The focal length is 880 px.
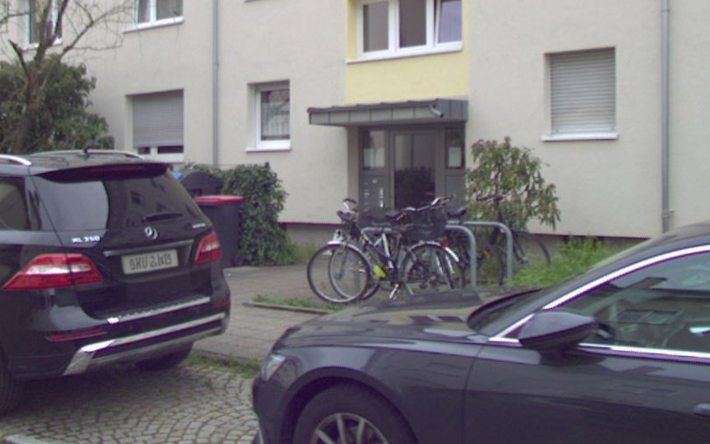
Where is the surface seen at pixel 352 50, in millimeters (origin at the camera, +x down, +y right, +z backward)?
(-2856, -55, -15073)

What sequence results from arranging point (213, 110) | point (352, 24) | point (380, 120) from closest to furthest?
1. point (380, 120)
2. point (352, 24)
3. point (213, 110)

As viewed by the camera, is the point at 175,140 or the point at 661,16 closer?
the point at 661,16

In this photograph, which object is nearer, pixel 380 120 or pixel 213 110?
pixel 380 120

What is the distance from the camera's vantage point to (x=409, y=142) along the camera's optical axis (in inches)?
661

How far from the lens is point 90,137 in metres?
16.5

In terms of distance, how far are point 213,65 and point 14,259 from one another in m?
11.5

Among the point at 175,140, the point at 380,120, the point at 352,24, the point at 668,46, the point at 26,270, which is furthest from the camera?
the point at 175,140

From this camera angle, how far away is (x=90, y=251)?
5599mm

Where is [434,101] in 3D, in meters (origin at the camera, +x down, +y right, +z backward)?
(-1.84, 1.22, -14.02)

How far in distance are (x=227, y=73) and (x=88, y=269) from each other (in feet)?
37.0

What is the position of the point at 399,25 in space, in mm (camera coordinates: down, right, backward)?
(-3211, 725, -14777)

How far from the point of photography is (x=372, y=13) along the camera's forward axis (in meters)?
15.7

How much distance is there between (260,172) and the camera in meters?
13.3

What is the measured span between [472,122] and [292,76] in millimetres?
3569

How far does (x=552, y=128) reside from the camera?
13222 mm

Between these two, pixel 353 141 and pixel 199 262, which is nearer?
pixel 199 262

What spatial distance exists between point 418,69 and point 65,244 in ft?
31.2

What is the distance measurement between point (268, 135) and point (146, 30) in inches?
156

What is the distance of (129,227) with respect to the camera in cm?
582

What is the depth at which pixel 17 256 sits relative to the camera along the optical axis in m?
5.36

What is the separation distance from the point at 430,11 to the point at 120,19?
724cm

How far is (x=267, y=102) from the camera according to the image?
17.1 m
